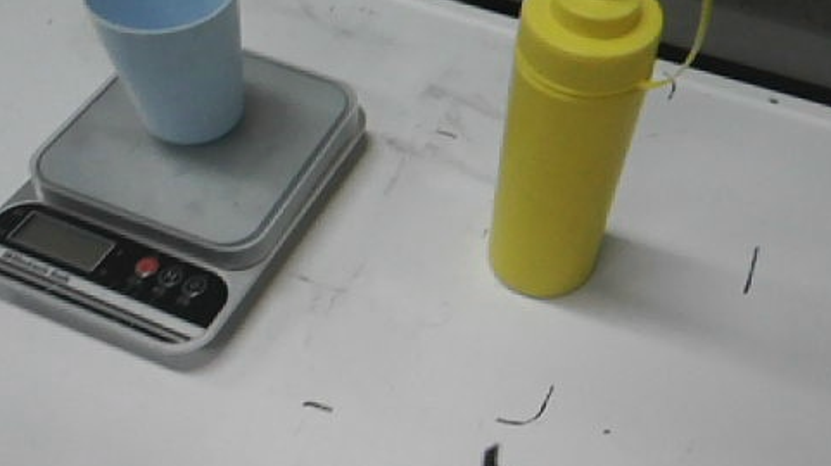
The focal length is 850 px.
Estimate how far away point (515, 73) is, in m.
0.379
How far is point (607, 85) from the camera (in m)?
0.356
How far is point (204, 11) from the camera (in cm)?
46.1
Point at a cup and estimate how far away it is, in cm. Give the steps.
Position in the image: (161, 2)
Edges: (116, 67), (237, 14)
Apparent size = sqrt((237 - 116)^2 + (67 - 14)^2) = 132 px
True size ≈ 6.6 cm
Distance = focal length * true size / apparent size = 850 * 6.6 / 132 = 42.5 cm
